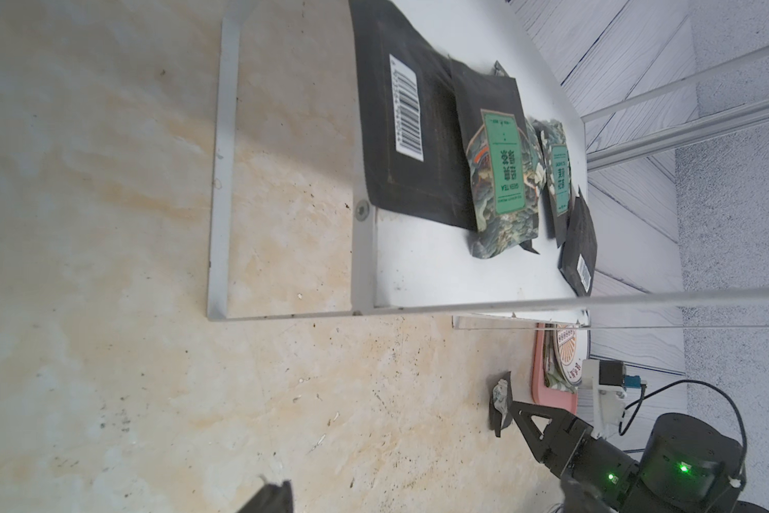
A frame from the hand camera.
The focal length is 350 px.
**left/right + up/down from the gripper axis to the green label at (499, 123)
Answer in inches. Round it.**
2 inches right / 3 inches up.

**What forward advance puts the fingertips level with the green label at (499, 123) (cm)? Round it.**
14 centimetres.

